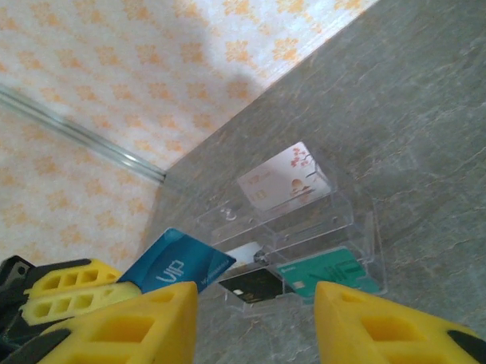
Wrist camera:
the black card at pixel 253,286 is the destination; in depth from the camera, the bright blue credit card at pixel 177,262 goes farther
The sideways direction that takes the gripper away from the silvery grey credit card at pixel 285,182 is left.
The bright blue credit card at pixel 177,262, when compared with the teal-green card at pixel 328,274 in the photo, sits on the left.
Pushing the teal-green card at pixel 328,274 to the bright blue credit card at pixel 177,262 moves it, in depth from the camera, closer
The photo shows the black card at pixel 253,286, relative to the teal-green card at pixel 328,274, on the left.
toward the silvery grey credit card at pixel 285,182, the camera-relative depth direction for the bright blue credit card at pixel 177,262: farther
